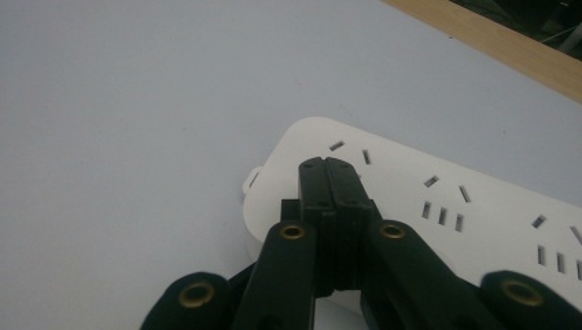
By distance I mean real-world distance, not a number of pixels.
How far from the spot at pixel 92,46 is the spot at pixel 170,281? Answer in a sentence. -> The distance of the spot at pixel 170,281 from the spot at pixel 92,46 is about 7.4 in.
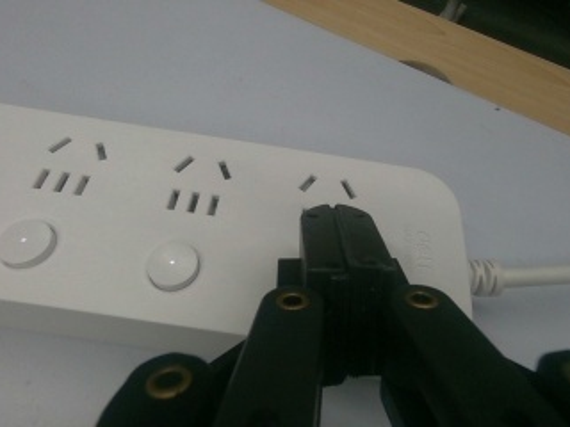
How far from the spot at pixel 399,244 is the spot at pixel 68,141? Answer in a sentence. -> The distance of the spot at pixel 68,141 from the spot at pixel 399,244 is about 4.5 in.
